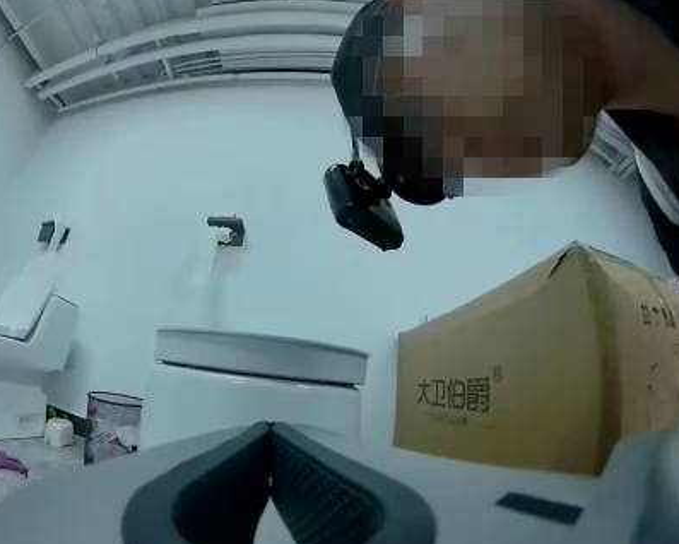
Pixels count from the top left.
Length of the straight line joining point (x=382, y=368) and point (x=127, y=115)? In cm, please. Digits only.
244.6
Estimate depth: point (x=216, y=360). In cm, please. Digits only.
22.0
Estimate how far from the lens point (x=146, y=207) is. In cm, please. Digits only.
113.6
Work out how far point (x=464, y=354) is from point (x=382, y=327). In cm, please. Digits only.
49.4
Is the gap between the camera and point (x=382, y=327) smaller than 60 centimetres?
no
